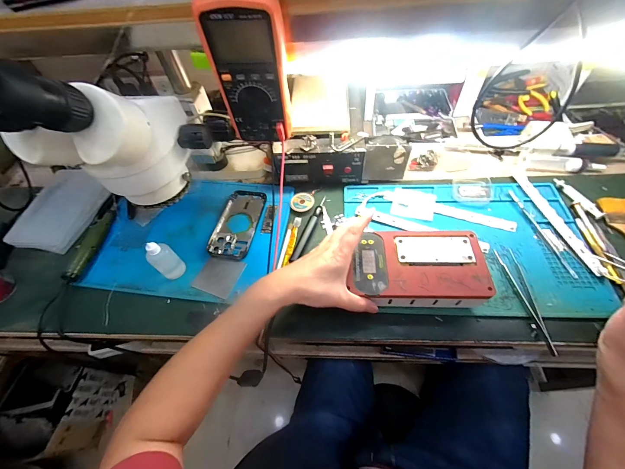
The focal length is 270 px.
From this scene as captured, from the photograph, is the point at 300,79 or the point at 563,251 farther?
the point at 300,79

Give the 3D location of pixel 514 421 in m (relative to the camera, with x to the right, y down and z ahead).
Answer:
(0.362, 0.335, 0.492)

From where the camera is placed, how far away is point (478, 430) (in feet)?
1.584

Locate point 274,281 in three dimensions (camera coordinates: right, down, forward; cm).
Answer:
(-4.6, 5.7, 33.4)

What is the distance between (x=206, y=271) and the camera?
45.3cm

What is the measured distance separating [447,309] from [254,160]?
446 millimetres

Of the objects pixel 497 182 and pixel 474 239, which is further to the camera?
pixel 497 182

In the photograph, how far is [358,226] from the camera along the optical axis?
369mm

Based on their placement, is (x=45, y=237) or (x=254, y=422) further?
(x=254, y=422)

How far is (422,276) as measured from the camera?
14.25 inches

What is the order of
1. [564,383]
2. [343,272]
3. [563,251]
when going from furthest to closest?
[564,383], [563,251], [343,272]

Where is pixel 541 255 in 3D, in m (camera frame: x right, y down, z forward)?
(0.352, 0.033, 0.422)

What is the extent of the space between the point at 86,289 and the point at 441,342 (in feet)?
1.788

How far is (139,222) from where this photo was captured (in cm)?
52.1

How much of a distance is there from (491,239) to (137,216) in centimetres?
63.5

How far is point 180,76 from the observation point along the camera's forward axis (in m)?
0.422

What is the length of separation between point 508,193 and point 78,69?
3.423 ft

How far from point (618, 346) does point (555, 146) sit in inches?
14.18

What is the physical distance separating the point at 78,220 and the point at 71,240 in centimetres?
4.3

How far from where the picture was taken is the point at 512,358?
0.473m

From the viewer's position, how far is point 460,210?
48.3 cm

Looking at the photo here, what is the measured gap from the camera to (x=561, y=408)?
34.78 inches

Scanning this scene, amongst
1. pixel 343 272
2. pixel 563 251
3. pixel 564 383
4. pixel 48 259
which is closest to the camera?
pixel 343 272
